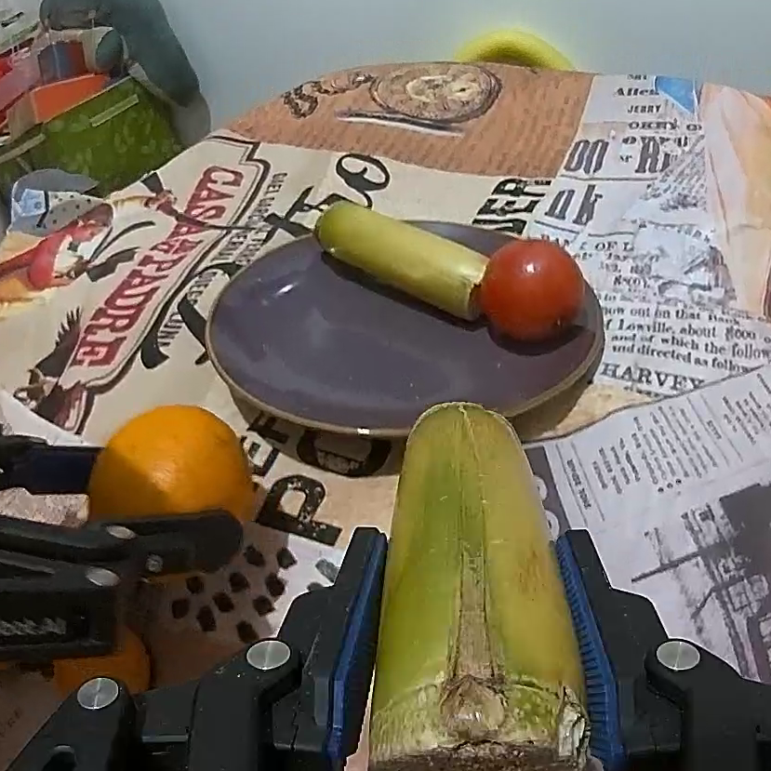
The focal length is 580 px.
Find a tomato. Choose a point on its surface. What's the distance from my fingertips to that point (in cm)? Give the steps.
Where the fingertips would meet: at (470, 567), depth: about 12.9 cm
Tomato: at (531, 293), depth: about 25.3 cm
Forward = object depth - fingertip depth = 25.3 - 12.9 = 12.4 cm
Right of the fingertips: about 2.8 cm
Down from the fingertips: about -8.8 cm
Total distance = sqrt(forward^2 + right^2 + down^2) = sqrt(12.4^2 + 2.8^2 + (-8.8)^2) = 15.5 cm
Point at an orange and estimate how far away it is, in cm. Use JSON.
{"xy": [175, 460], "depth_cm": 16.3}
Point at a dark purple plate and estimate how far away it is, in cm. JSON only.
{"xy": [314, 343], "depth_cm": 28.0}
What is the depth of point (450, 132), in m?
0.475
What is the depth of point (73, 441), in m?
0.252
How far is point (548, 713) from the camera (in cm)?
6.7
